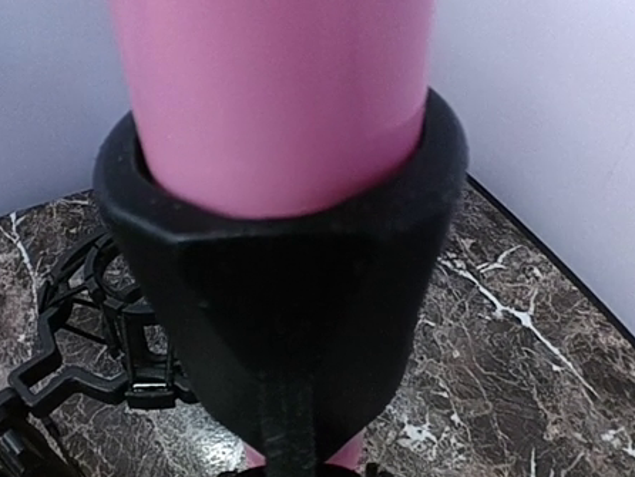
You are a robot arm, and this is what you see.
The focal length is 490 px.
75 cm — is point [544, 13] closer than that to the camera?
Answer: yes
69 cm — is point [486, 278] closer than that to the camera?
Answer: yes
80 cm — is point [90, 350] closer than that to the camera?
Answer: yes
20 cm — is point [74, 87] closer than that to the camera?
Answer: no
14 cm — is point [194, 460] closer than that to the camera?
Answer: no
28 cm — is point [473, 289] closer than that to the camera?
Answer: no
